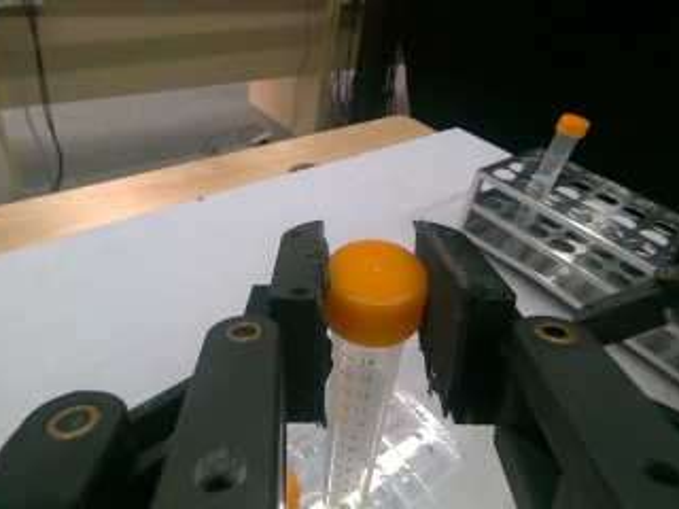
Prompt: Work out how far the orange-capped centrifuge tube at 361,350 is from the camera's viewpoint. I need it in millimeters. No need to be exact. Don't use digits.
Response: ninety-six millimetres

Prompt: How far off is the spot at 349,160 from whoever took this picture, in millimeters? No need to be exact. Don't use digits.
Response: five hundred thirty-eight millimetres

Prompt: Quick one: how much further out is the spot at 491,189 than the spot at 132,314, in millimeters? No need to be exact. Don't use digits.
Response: one hundred twenty millimetres

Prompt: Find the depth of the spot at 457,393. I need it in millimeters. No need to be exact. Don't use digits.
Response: eighty-two millimetres

